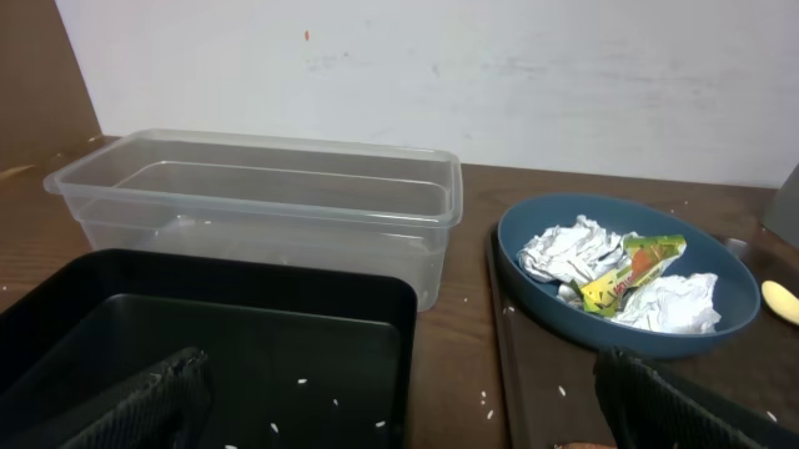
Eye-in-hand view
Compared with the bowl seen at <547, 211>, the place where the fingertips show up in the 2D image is lower.
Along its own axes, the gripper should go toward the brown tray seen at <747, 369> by 25.6 cm right and 15.6 cm down.
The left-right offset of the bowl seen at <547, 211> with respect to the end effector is 14.8 cm right.
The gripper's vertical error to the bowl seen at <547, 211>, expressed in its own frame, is 9.8 cm down.
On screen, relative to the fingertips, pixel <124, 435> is lower.
